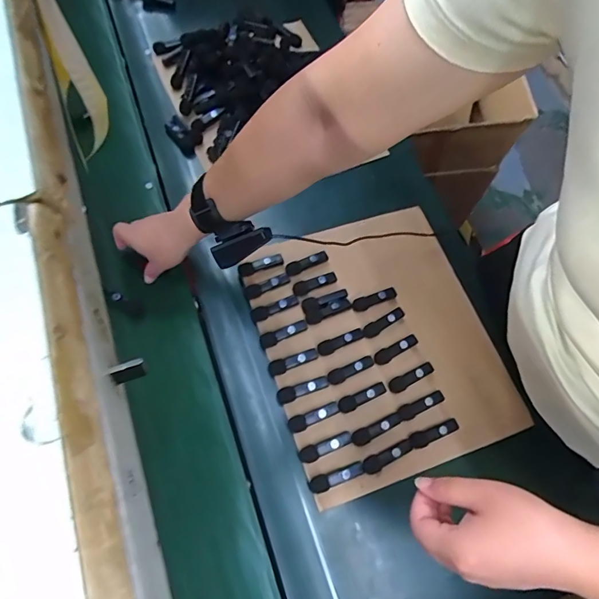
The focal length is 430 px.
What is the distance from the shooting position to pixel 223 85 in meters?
0.70

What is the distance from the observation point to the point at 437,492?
1.133 feet

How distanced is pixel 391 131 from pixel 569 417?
337mm

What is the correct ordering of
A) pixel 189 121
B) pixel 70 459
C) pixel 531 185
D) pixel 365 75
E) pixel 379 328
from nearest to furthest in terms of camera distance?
1. pixel 70 459
2. pixel 365 75
3. pixel 379 328
4. pixel 189 121
5. pixel 531 185

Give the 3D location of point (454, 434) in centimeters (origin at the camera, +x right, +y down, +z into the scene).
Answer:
(19.3, 16.7, 52.7)

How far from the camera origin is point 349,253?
613mm

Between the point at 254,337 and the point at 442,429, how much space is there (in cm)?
26.4

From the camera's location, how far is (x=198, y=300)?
60.2 centimetres

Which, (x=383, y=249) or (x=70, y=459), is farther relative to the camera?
(x=383, y=249)

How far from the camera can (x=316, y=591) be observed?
0.47 m

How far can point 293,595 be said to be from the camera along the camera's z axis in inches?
18.40

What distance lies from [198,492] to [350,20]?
0.95 m

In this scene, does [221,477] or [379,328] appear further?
[379,328]

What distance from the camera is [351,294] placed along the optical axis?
589mm

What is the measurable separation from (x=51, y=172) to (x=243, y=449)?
465 millimetres

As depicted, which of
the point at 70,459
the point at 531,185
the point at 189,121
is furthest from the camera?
the point at 531,185

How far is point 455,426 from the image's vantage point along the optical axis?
0.53 meters

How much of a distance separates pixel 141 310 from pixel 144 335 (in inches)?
1.58

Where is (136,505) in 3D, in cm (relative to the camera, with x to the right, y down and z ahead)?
(-4.6, 5.8, 11.9)

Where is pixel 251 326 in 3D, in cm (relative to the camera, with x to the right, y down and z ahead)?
(-6.4, 3.6, 57.0)

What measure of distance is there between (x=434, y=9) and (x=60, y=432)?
0.926 feet

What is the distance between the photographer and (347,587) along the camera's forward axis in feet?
1.52

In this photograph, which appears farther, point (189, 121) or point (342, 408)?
point (189, 121)
